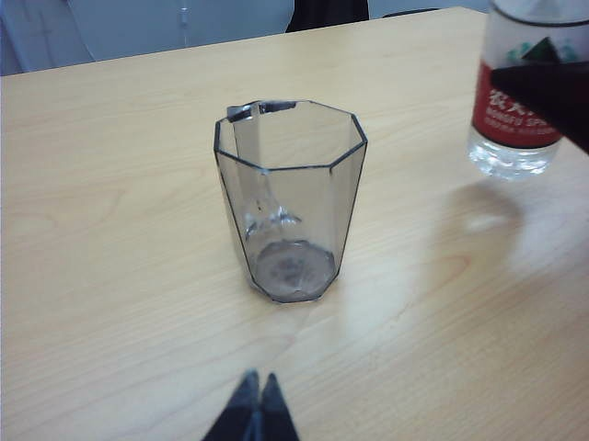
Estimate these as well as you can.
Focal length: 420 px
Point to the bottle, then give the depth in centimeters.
511,152, 30 cm
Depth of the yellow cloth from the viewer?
not visible
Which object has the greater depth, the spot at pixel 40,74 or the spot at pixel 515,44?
the spot at pixel 40,74
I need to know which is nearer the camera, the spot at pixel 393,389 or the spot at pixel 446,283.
the spot at pixel 393,389
